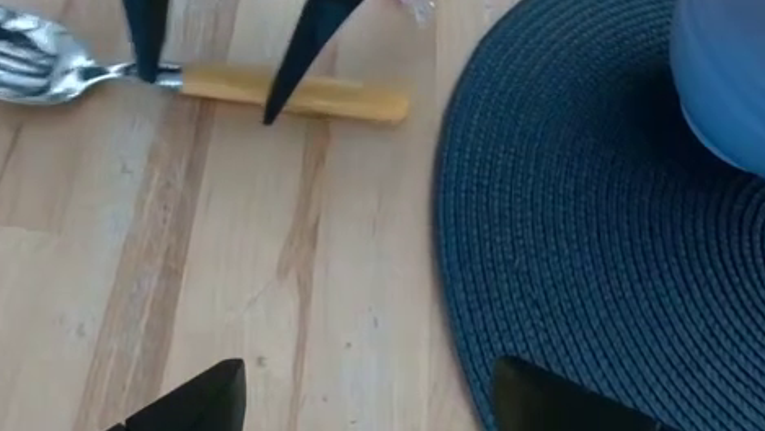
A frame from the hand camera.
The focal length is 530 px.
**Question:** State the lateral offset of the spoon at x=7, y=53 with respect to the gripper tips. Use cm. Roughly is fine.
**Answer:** 12 cm left or so.

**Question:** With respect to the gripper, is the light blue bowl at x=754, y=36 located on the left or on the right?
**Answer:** Pretty sure it's right.

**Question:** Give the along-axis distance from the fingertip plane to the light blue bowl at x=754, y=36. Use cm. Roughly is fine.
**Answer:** Close to 10 cm.

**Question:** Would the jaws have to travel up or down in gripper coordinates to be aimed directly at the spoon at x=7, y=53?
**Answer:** For pointing at the spoon at x=7, y=53, the required vertical shift in the tool frame is up.

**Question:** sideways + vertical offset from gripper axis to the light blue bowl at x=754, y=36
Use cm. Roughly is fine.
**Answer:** Aligning the claw with the light blue bowl at x=754, y=36 in gripper coordinates takes 14 cm right and 7 cm up.

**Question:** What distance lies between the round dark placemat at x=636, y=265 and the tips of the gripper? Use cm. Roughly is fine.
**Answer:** About 17 cm from the round dark placemat at x=636, y=265.

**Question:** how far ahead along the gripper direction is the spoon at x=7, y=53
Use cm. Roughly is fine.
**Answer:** 11 cm ahead.

